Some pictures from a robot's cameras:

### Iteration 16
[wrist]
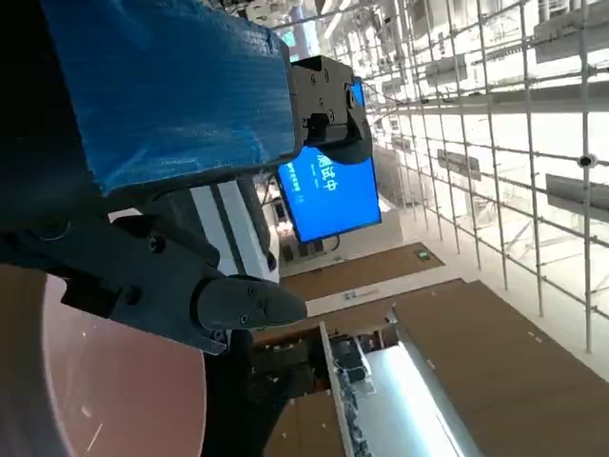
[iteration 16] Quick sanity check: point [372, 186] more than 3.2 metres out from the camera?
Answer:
no

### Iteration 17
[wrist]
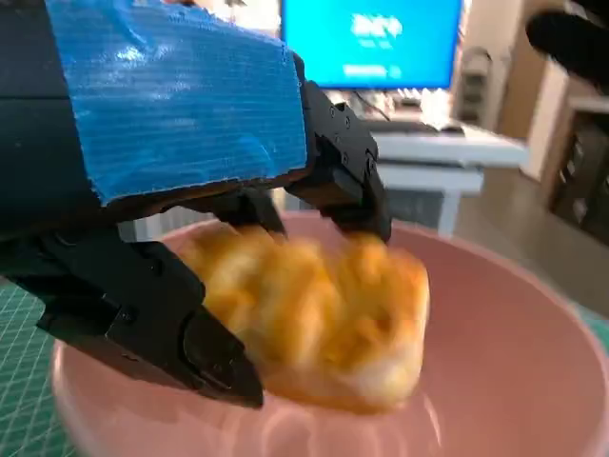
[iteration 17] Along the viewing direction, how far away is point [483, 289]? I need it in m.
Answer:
0.21

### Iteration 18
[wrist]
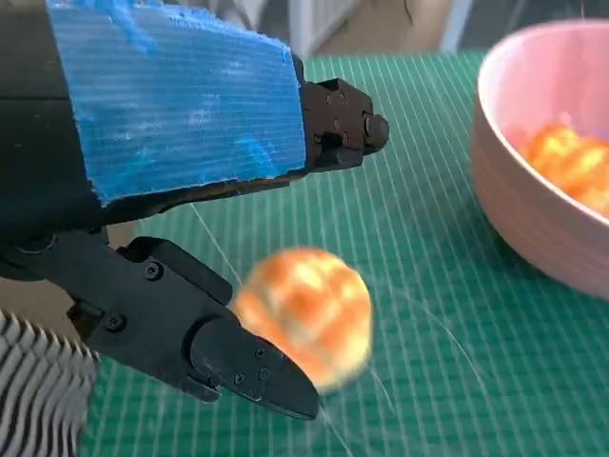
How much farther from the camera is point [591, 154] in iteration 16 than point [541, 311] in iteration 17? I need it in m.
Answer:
2.67
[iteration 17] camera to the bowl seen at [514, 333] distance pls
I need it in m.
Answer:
0.19
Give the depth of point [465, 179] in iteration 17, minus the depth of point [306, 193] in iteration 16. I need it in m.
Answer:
-0.37
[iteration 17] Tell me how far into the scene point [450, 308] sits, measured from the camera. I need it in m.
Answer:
0.23
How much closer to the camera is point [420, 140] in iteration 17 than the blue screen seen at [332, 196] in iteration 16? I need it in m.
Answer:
0.40
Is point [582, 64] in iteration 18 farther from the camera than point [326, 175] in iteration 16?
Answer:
no
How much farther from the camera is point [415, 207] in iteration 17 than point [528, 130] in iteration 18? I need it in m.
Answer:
1.02
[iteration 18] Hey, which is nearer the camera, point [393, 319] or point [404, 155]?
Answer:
point [393, 319]
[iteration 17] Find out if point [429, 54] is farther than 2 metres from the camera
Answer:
no
